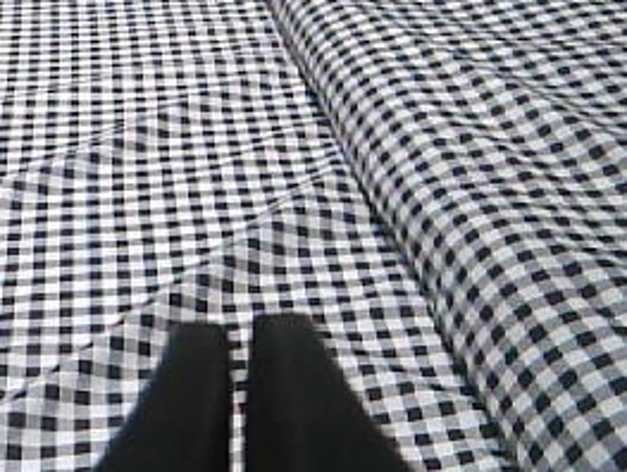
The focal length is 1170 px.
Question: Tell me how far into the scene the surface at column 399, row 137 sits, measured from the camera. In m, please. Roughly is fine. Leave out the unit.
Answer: 0.92

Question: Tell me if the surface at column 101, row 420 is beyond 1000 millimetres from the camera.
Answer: No

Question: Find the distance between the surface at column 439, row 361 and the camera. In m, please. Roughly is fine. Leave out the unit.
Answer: 0.80

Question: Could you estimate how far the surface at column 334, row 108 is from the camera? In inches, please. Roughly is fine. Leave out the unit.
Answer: 40

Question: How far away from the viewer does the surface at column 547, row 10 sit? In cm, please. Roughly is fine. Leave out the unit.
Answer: 109

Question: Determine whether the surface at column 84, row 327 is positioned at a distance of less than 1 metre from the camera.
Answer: Yes

